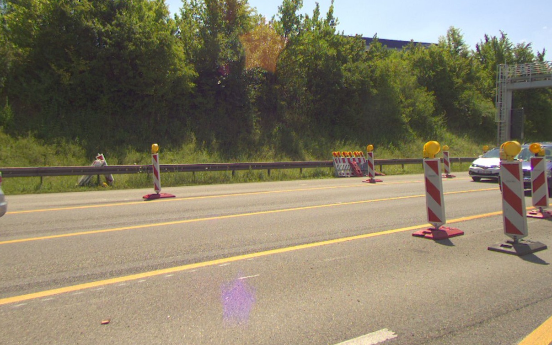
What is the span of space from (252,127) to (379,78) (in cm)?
1332

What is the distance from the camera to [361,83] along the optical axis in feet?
108

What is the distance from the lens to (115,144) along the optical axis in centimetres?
2070

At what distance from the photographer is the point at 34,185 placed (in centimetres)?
1425

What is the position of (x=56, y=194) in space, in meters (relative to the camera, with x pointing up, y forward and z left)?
(-0.67, 13.46, 6.83)

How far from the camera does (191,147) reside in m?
22.8

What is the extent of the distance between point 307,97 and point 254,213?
22.1m

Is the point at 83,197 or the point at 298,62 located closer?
the point at 83,197

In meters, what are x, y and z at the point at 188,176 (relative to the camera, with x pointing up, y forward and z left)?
(-0.16, 17.97, 3.52)

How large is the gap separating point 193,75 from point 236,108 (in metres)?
3.76

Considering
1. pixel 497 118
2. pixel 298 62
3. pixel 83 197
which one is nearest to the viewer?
pixel 83 197

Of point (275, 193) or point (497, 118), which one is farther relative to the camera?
point (497, 118)

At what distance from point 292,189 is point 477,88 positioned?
116 ft

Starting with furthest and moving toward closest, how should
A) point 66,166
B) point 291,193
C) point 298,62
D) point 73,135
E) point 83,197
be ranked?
point 298,62, point 73,135, point 66,166, point 291,193, point 83,197

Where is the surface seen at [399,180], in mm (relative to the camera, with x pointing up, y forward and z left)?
(-270, 20413, -5237)

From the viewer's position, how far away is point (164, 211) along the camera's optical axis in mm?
10136

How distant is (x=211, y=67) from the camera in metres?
27.5

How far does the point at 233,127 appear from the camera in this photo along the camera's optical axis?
26092 millimetres

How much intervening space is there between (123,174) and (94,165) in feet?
7.96

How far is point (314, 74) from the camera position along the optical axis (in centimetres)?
3418

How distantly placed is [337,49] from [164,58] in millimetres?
17660

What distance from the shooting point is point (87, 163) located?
1829 centimetres
